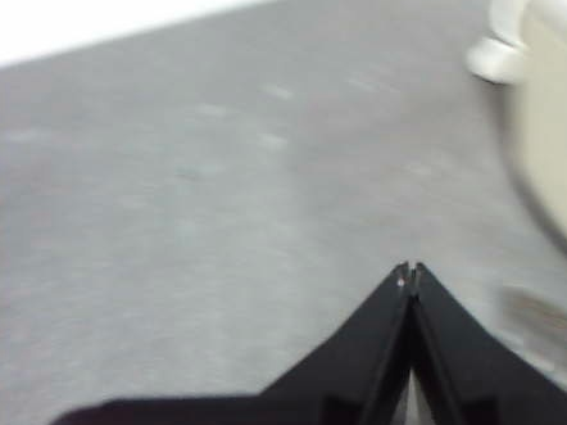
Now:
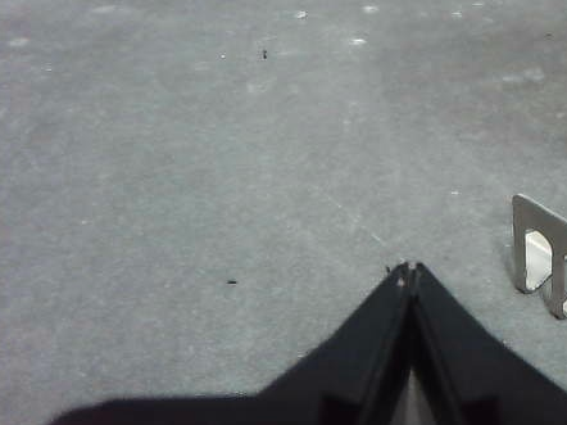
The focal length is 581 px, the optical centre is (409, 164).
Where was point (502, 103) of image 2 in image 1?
[414, 203]
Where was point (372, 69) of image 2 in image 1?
[295, 180]
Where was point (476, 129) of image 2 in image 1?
[395, 240]
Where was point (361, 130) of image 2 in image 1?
[295, 262]
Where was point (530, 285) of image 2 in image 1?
hidden
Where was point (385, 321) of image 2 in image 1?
on the gripper
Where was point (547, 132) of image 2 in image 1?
[455, 234]
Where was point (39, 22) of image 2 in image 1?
out of view
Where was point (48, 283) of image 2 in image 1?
out of view
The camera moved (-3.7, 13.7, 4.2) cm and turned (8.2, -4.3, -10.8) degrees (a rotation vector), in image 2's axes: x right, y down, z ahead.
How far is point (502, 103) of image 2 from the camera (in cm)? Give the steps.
Same point in image 1: (414, 203)
Lens distortion: small
With the camera's turn undone = (414, 203) rotated by (-8.2, 4.3, 10.8) degrees = (443, 292)
Disparity in y = 292 - 103 = 189 px
Pixels from centre = 292 - 164 = 128 px
Depth = (focal length · move down - pixels from centre · move ahead) / disparity = (581 · 13.7 - 128 · 4.2) / 189 = (7959.7 - 537.6) / 189 = 7422.1 / 189 = 39.3 cm
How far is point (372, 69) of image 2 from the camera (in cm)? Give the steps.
Same point in image 1: (295, 180)
Lens distortion: small
With the camera's turn undone = (295, 180) rotated by (-8.2, 4.3, 10.8) degrees = (330, 245)
Disparity in y = 245 - 69 = 176 px
Pixels from centre = 245 - 164 = 81 px
Depth = (focal length · move down - pixels from centre · move ahead) / disparity = (581 · 13.7 - 81 · 4.2) / 176 = (7959.7 - 340.2) / 176 = 7619.5 / 176 = 43.3 cm
